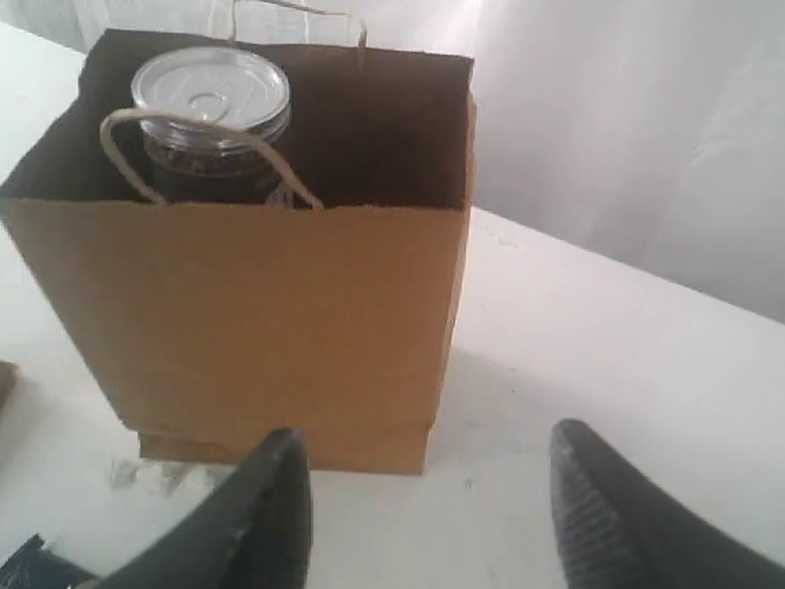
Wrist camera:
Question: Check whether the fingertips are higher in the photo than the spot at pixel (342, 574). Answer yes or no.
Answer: Yes.

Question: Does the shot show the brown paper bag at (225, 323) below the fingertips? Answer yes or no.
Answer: No.

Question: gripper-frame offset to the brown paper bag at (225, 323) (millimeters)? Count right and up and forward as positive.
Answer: (-101, -65, 234)

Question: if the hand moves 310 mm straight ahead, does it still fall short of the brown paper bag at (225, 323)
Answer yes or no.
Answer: No.

